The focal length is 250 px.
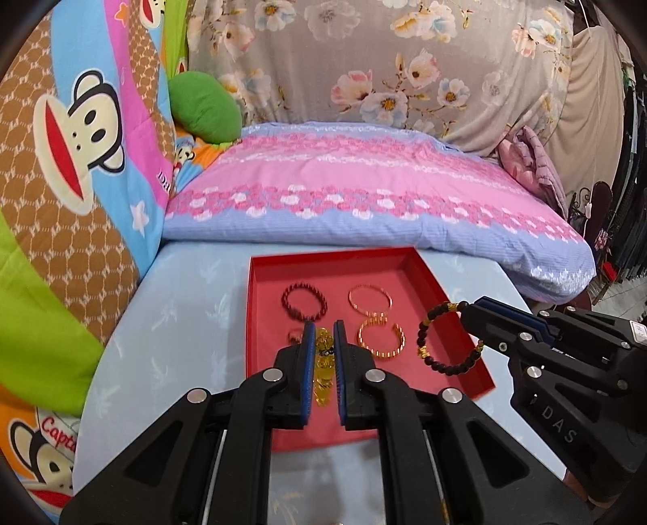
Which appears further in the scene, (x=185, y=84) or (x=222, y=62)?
(x=222, y=62)

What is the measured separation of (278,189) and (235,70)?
72.1cm

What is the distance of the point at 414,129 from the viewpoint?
1012 mm

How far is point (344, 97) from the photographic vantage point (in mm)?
903

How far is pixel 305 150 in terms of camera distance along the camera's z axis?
72.9 cm

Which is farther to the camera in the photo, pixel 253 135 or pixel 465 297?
pixel 253 135

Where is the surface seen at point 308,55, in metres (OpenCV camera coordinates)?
(-0.061, -0.839, 0.747)

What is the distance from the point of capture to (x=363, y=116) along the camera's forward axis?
97.7cm

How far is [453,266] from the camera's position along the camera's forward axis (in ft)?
1.32

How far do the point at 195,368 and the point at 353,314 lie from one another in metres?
0.21

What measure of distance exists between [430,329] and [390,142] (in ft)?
2.69

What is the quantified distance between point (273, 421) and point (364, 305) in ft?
0.90

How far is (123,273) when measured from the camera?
0.28 metres

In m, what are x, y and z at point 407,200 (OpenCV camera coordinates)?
(0.184, -0.135, 0.511)

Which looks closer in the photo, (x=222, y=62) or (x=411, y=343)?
(x=411, y=343)

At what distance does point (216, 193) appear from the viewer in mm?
486

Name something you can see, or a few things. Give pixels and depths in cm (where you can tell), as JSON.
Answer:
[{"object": "dark red beaded bracelet", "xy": [304, 302]}, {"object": "shallow red cardboard tray", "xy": [259, 307], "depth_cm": 31.7}, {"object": "pale blue table", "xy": [178, 323], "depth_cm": 28.7}, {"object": "ribbed gold cuff", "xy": [380, 341], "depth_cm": 28.8}, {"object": "thin gold bangle", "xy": [370, 300]}]

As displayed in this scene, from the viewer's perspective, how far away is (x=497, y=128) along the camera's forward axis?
84.2 cm
